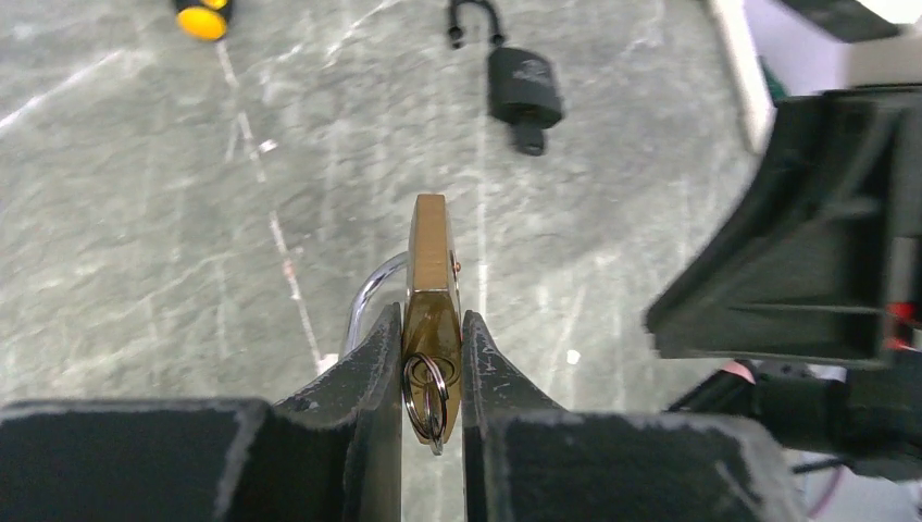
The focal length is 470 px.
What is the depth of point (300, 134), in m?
0.27
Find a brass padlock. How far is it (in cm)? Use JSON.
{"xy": [431, 359], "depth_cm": 12.0}
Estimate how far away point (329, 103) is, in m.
0.28
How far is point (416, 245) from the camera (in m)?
0.13
